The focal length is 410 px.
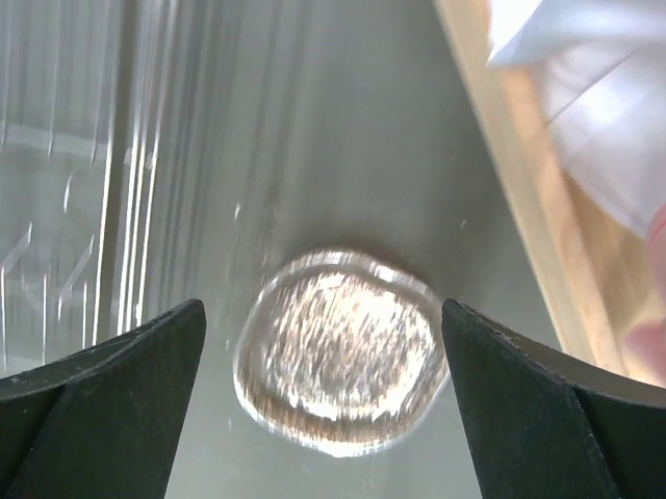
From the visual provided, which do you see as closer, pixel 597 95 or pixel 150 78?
pixel 597 95

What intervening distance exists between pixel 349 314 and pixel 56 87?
262 millimetres

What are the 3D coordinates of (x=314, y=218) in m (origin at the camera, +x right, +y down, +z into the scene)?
(-0.013, -0.025, 0.303)

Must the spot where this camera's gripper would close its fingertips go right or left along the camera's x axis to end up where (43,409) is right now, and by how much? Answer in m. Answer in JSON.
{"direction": "left", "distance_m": 0.042}

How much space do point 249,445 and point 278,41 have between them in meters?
0.319

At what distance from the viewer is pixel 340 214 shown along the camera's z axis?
30.3 cm

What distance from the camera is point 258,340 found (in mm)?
302

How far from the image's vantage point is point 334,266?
0.281m

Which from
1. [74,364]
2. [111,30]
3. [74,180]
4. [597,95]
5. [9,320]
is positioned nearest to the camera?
[74,364]

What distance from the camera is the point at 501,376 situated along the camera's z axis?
0.100 m

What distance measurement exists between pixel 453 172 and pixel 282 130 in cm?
12.6

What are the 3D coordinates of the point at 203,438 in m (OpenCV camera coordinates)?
(-0.110, 0.158, 0.344)

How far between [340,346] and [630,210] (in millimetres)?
225

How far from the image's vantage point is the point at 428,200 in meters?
0.300

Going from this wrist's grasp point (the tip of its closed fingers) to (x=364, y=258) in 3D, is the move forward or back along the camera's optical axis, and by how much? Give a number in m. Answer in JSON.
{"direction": "forward", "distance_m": 0.137}

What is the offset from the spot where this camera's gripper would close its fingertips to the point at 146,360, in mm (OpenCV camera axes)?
(-42, 6, -49)

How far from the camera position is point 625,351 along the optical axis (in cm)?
31.6

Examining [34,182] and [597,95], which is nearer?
[597,95]

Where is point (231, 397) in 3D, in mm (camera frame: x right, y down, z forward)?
(-84, 119, 335)

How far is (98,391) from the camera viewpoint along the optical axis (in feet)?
0.259

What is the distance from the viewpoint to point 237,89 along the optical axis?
285 mm

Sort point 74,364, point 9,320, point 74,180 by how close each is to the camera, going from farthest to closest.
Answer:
point 9,320 → point 74,180 → point 74,364

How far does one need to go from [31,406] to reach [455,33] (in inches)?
11.75

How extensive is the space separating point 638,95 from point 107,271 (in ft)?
1.287

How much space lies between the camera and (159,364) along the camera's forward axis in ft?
0.354

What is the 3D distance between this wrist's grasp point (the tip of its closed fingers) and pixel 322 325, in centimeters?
14.6

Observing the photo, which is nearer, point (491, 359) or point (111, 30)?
point (491, 359)
